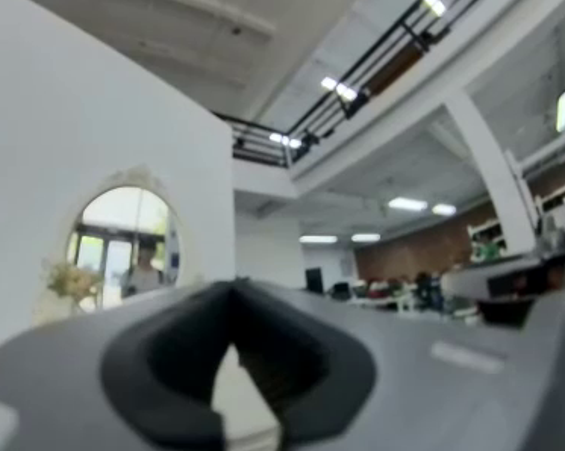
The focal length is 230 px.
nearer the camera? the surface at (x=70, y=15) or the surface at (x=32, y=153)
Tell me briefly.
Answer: The surface at (x=32, y=153), it seems.
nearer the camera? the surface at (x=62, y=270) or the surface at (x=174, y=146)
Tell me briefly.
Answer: The surface at (x=62, y=270), it seems.
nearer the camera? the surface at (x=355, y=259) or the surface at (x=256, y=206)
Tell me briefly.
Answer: The surface at (x=256, y=206), it seems.
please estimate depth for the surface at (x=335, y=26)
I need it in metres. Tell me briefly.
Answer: Close to 3.05 meters.
